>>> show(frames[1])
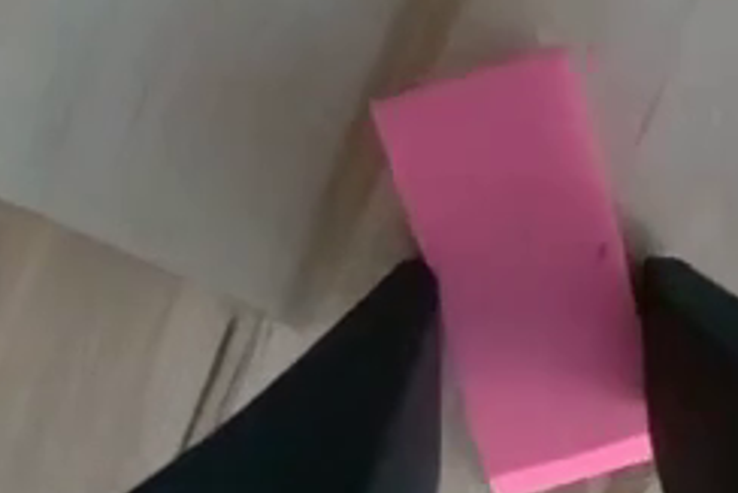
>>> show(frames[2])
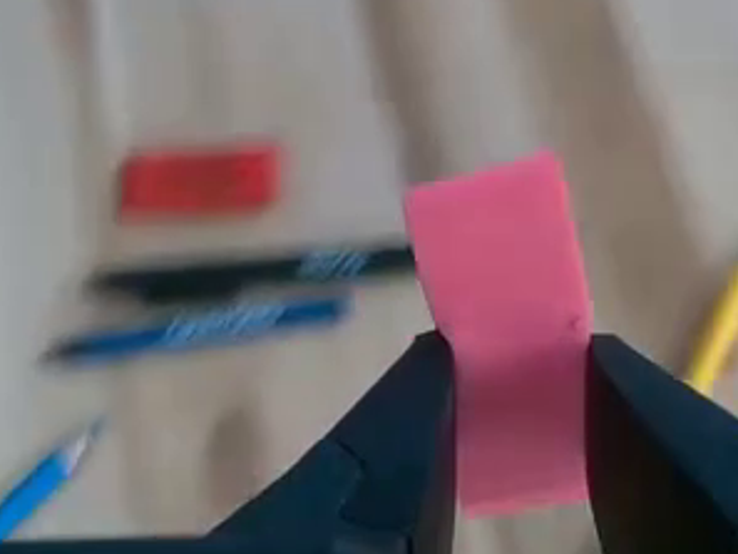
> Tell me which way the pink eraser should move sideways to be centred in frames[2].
left
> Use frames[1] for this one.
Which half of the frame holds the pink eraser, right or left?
right
